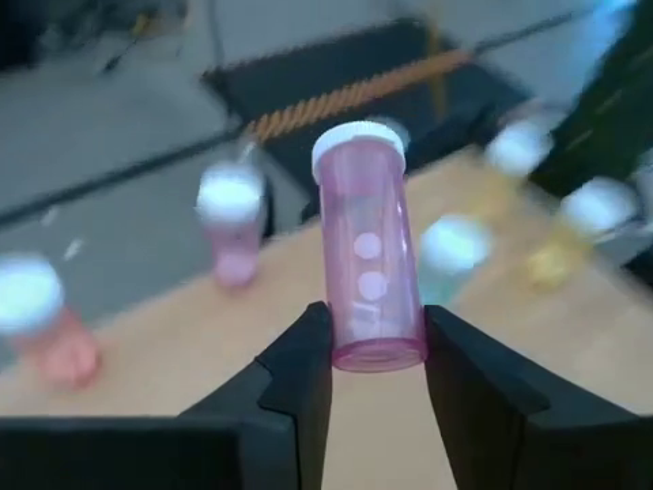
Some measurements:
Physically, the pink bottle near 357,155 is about 6.5 centimetres in length.
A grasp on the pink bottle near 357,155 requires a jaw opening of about 2.2 centimetres.
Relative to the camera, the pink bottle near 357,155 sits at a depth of 11.7 centimetres.
